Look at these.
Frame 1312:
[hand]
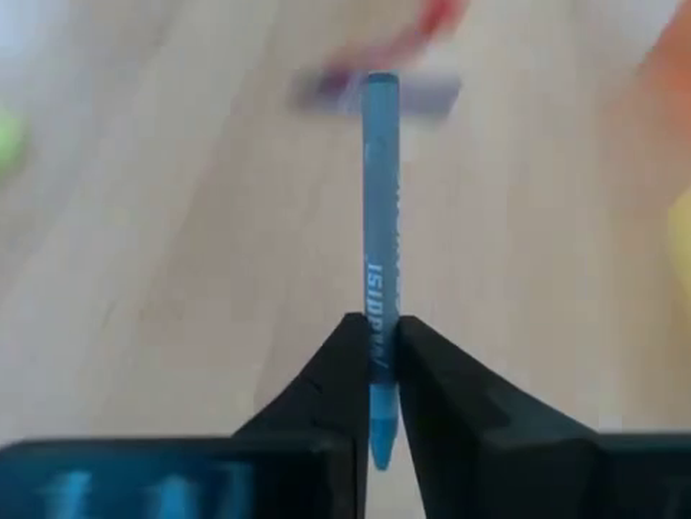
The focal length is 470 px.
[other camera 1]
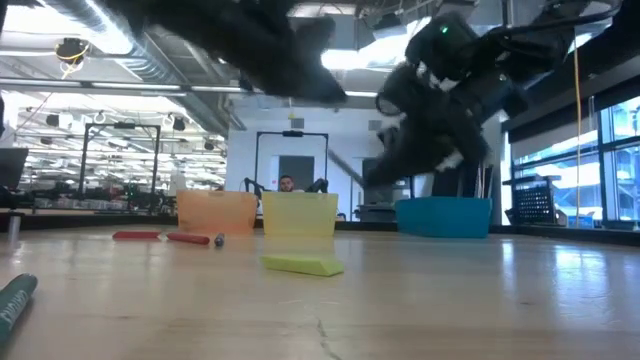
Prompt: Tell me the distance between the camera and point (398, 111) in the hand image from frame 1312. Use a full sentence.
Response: Point (398, 111) in the hand image from frame 1312 appears at a camera distance of 92 millimeters.

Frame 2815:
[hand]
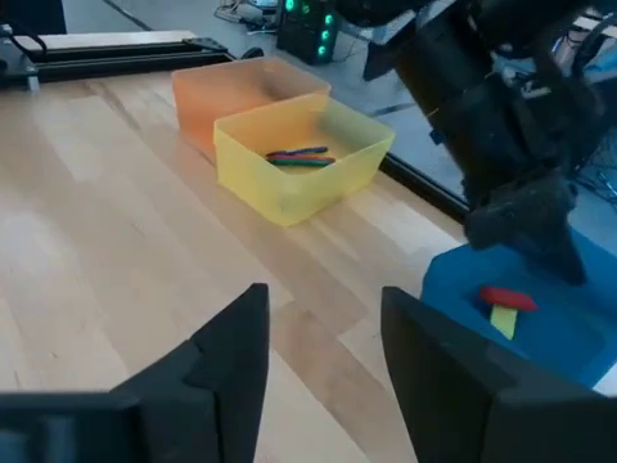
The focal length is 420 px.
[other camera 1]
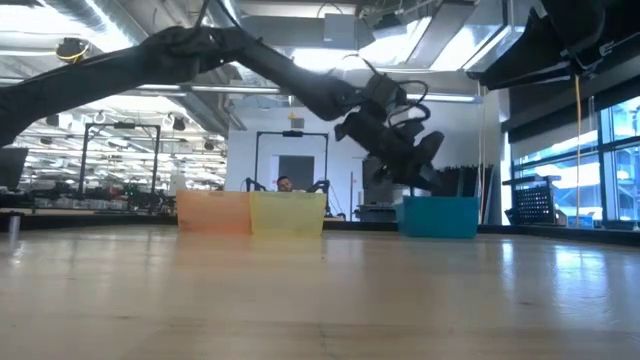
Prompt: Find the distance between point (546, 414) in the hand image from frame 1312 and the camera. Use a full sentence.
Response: In camera coordinates, point (546, 414) in the hand image from frame 1312 has a depth of 63 millimeters.

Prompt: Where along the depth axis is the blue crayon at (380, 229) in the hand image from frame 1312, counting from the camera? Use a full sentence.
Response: The blue crayon at (380, 229) in the hand image from frame 1312 has a depth from the camera of 94 millimeters.

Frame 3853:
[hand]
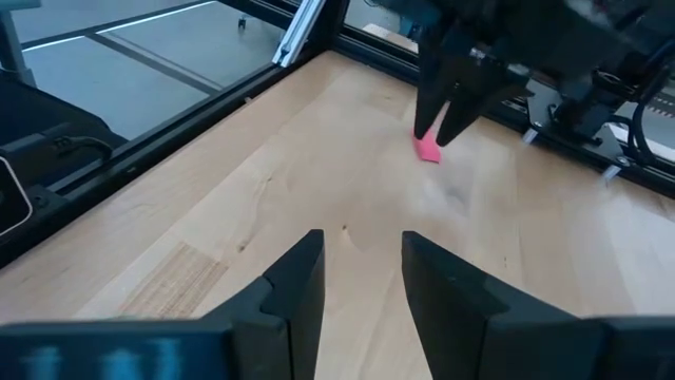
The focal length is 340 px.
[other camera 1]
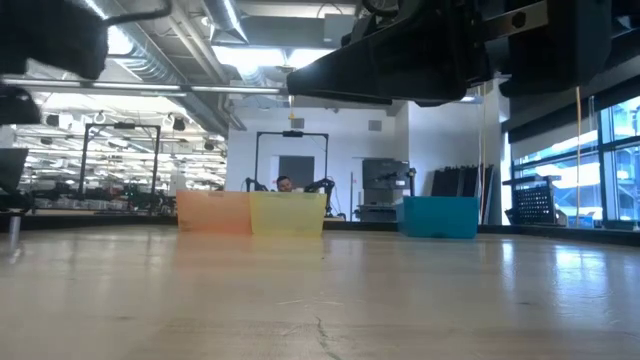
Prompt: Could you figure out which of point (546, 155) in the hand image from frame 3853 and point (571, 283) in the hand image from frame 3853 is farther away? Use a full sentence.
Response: Measured from the camera, the farther of point (546, 155) in the hand image from frame 3853 and point (571, 283) in the hand image from frame 3853 is point (546, 155) in the hand image from frame 3853.

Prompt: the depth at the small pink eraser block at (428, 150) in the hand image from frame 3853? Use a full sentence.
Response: The z-distance from the camera to the small pink eraser block at (428, 150) in the hand image from frame 3853 is 363 millimeters.

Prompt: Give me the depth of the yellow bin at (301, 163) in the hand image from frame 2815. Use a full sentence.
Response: The distance from the camera to the yellow bin at (301, 163) in the hand image from frame 2815 is 514 millimeters.

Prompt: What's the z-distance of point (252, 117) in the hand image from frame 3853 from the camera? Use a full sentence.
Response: Measured from the camera, point (252, 117) in the hand image from frame 3853 is 323 millimeters away.

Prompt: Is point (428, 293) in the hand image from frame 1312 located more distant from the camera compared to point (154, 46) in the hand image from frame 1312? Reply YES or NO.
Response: NO.

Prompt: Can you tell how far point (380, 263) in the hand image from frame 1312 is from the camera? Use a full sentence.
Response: Point (380, 263) in the hand image from frame 1312 has a depth from the camera of 94 millimeters.

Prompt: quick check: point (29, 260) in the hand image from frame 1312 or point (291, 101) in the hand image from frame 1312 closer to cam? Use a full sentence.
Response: Of point (29, 260) in the hand image from frame 1312 and point (291, 101) in the hand image from frame 1312, the lower depth value goes to point (29, 260) in the hand image from frame 1312.

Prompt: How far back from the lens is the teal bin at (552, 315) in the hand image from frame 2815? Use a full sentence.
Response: From where the picture was taken, the teal bin at (552, 315) in the hand image from frame 2815 is about 402 millimeters away.

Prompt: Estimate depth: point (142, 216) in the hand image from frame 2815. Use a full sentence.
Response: The camera's distance to point (142, 216) in the hand image from frame 2815 comes out to 394 millimeters.

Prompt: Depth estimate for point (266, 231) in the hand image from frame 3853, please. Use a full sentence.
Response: Relative to the camera, point (266, 231) in the hand image from frame 3853 sits at a depth of 231 millimeters.

